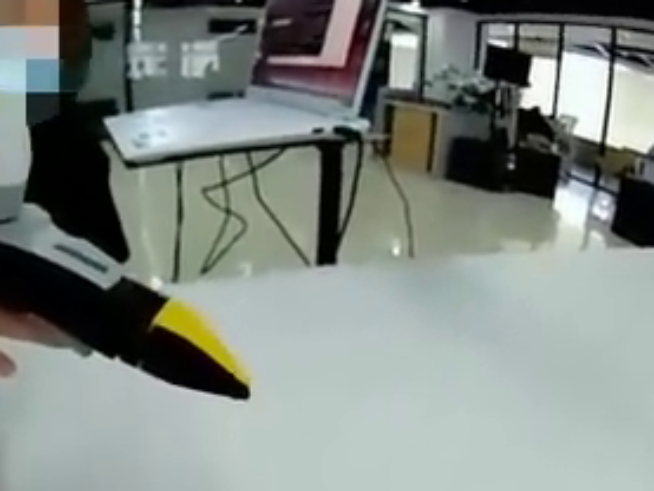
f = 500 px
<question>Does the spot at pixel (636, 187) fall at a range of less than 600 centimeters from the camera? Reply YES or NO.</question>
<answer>YES</answer>
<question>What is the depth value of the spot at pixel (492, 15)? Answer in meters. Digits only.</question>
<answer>5.675</answer>
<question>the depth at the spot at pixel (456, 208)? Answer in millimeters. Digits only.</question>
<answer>4216</answer>
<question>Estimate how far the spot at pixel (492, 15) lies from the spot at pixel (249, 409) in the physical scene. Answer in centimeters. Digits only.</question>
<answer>657.4</answer>
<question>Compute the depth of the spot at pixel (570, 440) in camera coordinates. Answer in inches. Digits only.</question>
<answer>11.7</answer>
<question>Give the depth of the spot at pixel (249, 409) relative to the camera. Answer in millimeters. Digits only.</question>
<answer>310</answer>
